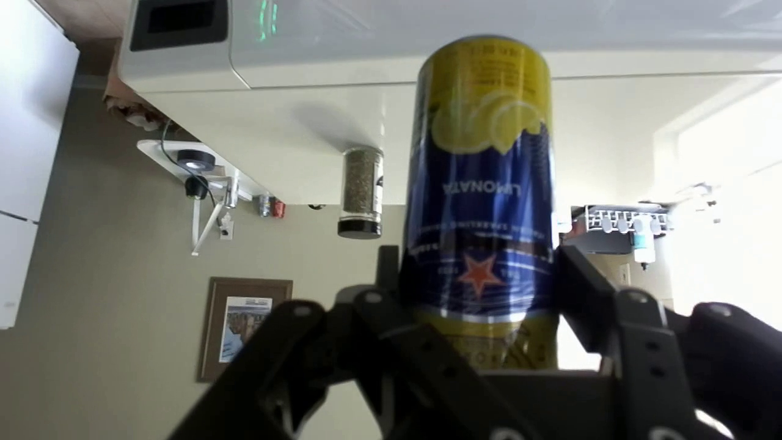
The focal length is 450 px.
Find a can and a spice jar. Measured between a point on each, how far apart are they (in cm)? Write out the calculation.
Can: at (479, 239), depth ≈ 13.7 cm
Spice jar: at (362, 170), depth ≈ 44.5 cm
Offset across the image ≈ 8.1 cm
Depth offset = 44.5 - 13.7 = 30.8 cm
Total distance = sqrt(offset across the image^2 + depth offset^2) = sqrt(8.1^2 + 30.8^2) = 31.8 cm
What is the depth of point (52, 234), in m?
2.467
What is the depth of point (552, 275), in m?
0.143
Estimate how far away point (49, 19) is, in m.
2.282
